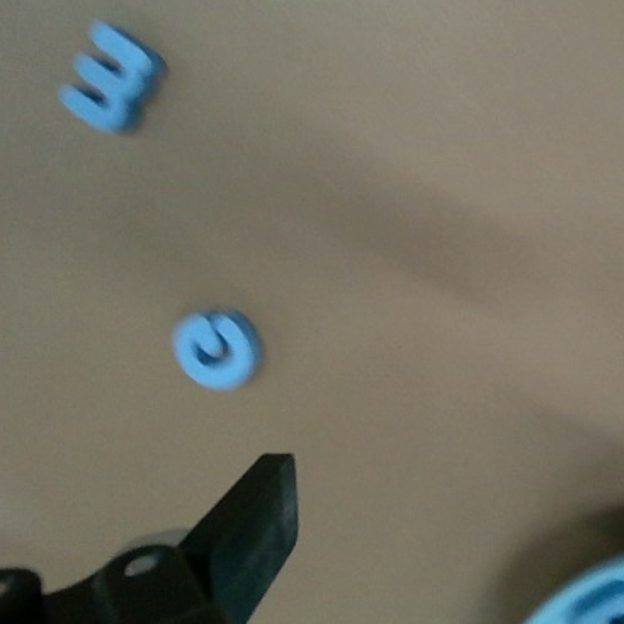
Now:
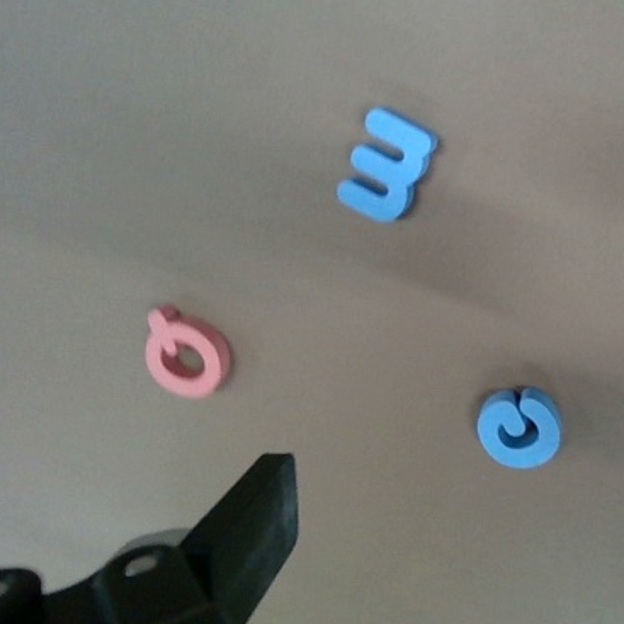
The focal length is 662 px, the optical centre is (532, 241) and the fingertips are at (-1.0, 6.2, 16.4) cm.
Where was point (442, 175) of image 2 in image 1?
[166, 99]
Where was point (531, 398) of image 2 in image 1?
[226, 317]
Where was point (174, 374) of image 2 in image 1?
out of view
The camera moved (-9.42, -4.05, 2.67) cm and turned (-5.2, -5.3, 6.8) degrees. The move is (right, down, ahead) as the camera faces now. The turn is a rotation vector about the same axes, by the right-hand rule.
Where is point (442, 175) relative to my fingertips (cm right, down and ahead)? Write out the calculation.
In image 1: (166, 99)
Lens distortion: small
With the camera's turn undone = (166, 99) rotated by (5.2, 5.3, -6.8) degrees = (219, 83)
Disparity in x = 219 - 442 = -223 px
Pixels from centre = 219 - 532 = -313 px
Depth = (focal length · move right - pixels from centre · move ahead) / disparity = (662 · (-9.42) - (-313) · 2.67) / (-223) = (-6236.04 - (-835.71)) / (-223) = -5400.33 / (-223) = 24.2 cm
Right of the camera = (x - centre x) · depth / focal length = (442 - 532) · 24.2 / 662 = -3.3 cm
Down from the camera = (y - centre y) · depth / focal length = (175 - 241) · 24.2 / 662 = -2.4 cm
From the fingertips = (right, down, depth) - fingertips = (-3.3, -2.4, 24.2) - (-1.0, 6.2, 16.4) = (-2.3, -8.6, 7.8) cm
Between the fingers? no
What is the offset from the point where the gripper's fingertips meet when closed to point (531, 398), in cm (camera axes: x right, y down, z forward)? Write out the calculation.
In image 1: (226, 317)
Lens distortion: small
With the camera's turn undone = (226, 317) rotated by (5.2, 5.3, -6.8) degrees = (307, 286)
Disparity in x = 307 - 531 = -224 px
Pixels from centre = 307 - 532 = -225 px
Depth = (focal length · move right - pixels from centre · move ahead) / disparity = (662 · (-9.42) - (-225) · 2.67) / (-224) = (-6236.04 - (-600.75)) / (-224) = -5635.29 / (-224) = 25.2 cm
Right of the camera = (x - centre x) · depth / focal length = (531 - 532) · 25.2 / 662 = 0.0 cm
Down from the camera = (y - centre y) · depth / focal length = (398 - 241) · 25.2 / 662 = 6.0 cm
From the fingertips = (right, down, depth) - fingertips = (0.0, 6.0, 25.2) - (-1.0, 6.2, 16.4) = (1.0, -0.2, 8.8) cm
Between the fingers? no
